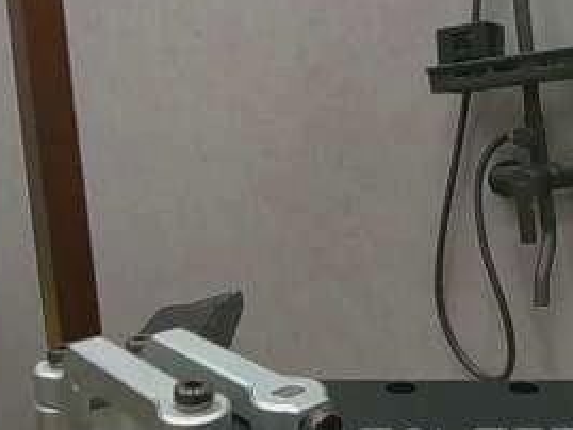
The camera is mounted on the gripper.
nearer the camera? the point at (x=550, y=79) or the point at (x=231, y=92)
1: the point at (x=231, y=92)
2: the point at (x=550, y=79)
2
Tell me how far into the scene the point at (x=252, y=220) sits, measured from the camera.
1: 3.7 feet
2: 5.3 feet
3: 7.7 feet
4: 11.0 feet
2
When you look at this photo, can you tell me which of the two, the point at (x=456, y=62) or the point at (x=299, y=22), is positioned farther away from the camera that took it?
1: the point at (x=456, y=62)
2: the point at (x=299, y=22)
2
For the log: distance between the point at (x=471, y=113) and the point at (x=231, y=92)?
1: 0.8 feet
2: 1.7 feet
2
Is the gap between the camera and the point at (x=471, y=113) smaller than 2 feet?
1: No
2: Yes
1
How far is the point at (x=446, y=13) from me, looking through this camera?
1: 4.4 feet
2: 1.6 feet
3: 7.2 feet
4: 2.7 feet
1
